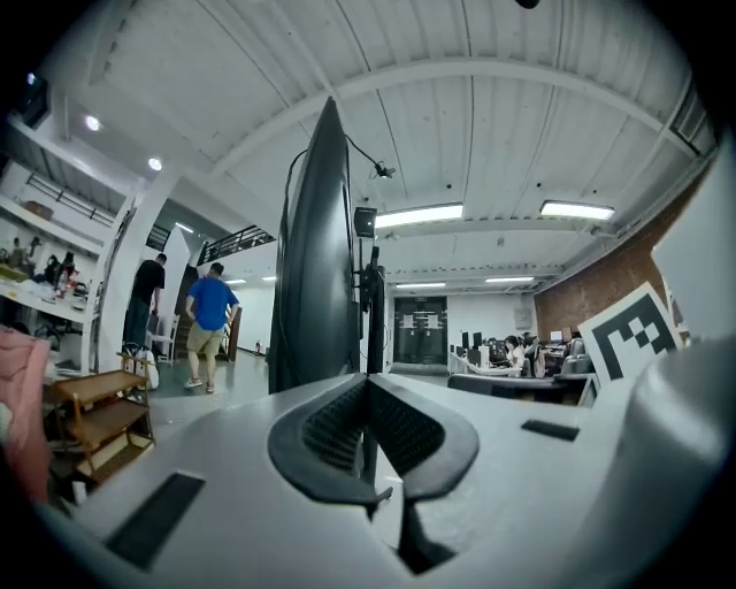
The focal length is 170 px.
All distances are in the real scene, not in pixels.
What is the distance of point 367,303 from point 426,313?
5.116 metres

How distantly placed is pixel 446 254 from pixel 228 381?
4.892 m

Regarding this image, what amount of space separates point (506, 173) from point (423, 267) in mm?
2872

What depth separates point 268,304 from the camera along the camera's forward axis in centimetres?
485.7

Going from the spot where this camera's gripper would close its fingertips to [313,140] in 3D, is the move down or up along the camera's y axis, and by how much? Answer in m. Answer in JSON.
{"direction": "up", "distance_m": 0.298}

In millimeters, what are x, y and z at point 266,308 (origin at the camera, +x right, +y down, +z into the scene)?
(-3006, 499, 4845)

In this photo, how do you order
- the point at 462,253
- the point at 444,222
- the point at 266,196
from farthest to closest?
the point at 462,253
the point at 444,222
the point at 266,196

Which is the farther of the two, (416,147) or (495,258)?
(495,258)

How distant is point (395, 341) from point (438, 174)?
4828 mm

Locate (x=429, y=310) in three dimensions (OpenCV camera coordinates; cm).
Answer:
(205.3, 56.6, 538.4)

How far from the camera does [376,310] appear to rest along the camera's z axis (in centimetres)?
70.2

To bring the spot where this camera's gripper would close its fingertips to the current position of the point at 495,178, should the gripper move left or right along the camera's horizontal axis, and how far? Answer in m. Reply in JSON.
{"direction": "right", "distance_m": 1.492}

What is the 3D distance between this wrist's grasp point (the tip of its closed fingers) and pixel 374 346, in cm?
58.2

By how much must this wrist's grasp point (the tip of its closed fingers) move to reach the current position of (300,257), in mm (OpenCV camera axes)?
(-72, -89, 55)

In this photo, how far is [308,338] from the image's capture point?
0.531 feet

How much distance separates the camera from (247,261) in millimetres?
4523

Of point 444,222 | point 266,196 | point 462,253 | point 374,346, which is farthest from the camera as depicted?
point 462,253

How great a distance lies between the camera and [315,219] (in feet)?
0.621

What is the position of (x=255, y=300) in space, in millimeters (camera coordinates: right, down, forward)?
(-3502, 268, 5026)

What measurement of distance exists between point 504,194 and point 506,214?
17.91 inches

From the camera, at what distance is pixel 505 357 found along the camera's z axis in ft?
6.482

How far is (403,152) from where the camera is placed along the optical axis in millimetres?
1451

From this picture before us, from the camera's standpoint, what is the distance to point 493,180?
154.7 cm

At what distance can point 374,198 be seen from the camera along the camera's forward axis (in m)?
2.126

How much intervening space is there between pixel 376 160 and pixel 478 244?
2.503 m

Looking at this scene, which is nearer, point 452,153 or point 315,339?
point 315,339

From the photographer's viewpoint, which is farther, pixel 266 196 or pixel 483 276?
pixel 483 276
